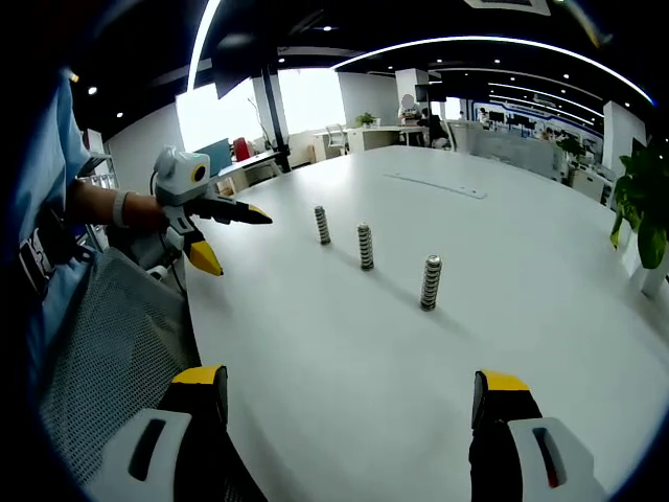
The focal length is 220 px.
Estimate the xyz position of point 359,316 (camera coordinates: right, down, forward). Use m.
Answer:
(0.015, 0.050, 0.216)

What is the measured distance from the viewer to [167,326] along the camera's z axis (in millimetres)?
227

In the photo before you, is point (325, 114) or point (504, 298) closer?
point (504, 298)

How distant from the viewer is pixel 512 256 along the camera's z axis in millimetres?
247

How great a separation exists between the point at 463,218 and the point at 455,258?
13.2 cm

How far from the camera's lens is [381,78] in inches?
149.37

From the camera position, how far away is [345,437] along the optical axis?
0.407ft

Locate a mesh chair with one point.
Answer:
[106, 357]

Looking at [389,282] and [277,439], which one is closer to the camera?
[277,439]

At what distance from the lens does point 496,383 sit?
63mm

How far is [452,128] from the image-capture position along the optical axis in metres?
1.444

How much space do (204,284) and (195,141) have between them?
4378mm

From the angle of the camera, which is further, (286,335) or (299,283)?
(299,283)

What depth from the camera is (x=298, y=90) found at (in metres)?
3.404

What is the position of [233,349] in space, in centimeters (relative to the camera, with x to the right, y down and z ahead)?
(-11.3, 8.6, 19.8)

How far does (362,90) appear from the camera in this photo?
12.632 feet

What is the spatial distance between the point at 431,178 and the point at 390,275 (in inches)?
16.91

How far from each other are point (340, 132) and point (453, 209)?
4.129m
